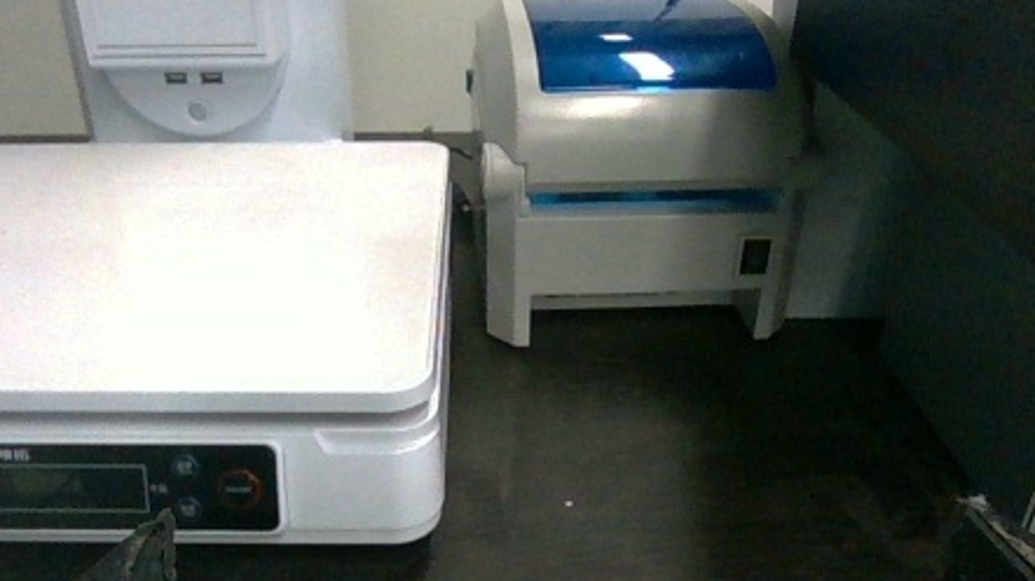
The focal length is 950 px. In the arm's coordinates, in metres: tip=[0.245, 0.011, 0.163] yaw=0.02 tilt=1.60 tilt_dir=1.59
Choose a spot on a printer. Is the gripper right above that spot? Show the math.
Printer: at (640, 120)
Where the gripper would land: below the image
Offset right in the image ≈ 0.078 m
Offset up in the image ≈ 0.403 m
Image right, in the arm's axes = (cos(yaw), sin(yaw)) = (cos(0.02), sin(0.02)) = (1.000, 0.020)
Image up, in the arm's axes = (-sin(yaw), cos(yaw)) = (-0.020, 1.000)
Move = offset right * image right + offset up * image up = 0.078 * (1.000, 0.020) + 0.403 * (-0.020, 1.000) = (0.070, 0.405) m
Target = tip + move = (0.245, 0.011) + (0.070, 0.405) = (0.315, 0.416) m
Distance to move = sqrt(0.070^2 + 0.405^2) = 0.411 m
Lined up (within 0.02 m)? 0.411 >= 0.02, so no
